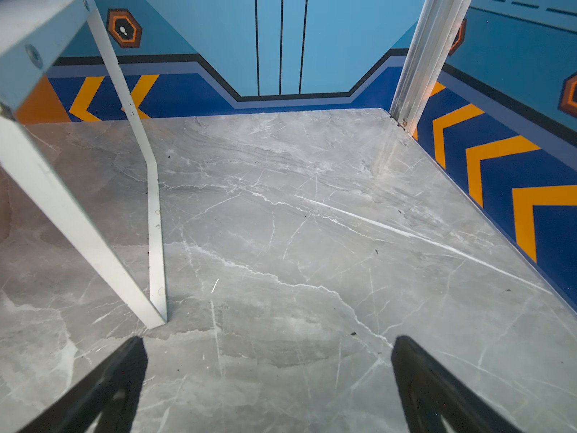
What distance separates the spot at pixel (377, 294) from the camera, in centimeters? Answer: That's 20.7 cm.
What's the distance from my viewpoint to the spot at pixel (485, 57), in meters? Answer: The camera is 0.328 m from the spot at pixel (485, 57).
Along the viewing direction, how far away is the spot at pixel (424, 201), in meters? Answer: Approximately 0.285 m.
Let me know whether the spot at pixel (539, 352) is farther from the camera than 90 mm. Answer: Yes.
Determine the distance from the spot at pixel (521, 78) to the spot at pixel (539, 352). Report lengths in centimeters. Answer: It comes to 27.2 cm.
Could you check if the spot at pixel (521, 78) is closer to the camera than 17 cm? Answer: No.
